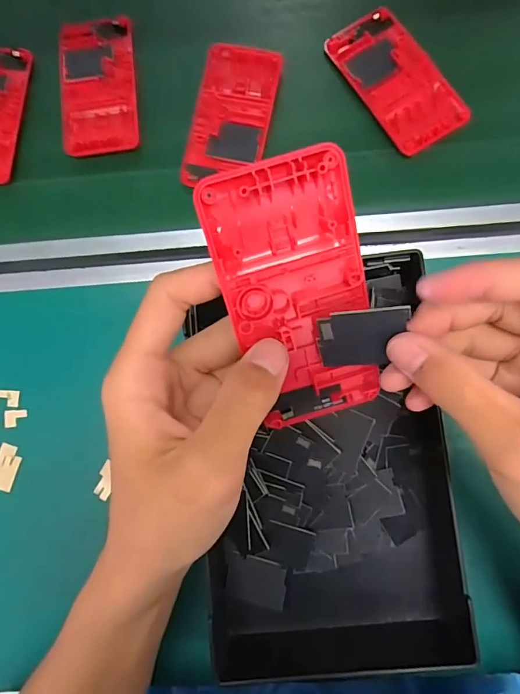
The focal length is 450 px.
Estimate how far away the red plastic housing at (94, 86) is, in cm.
37.4
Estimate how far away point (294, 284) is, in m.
0.195
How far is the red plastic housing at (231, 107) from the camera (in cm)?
36.4
